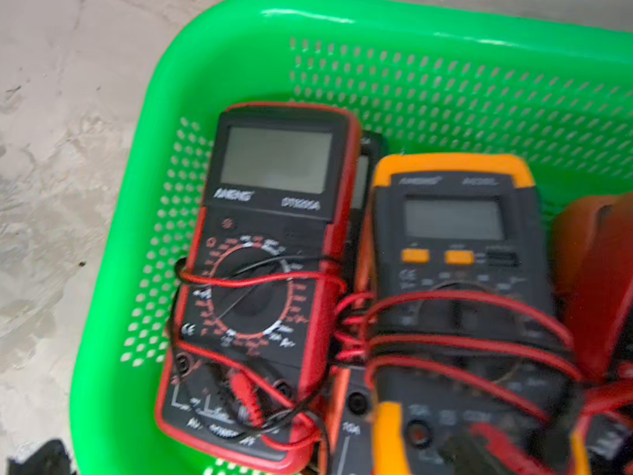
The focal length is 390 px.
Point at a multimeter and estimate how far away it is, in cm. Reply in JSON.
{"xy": [253, 330], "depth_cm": 20.7}
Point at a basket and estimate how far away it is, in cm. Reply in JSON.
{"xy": [622, 112], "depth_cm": 21.3}
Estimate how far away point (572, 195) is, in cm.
27.1
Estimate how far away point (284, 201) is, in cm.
21.8
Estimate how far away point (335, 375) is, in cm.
20.6
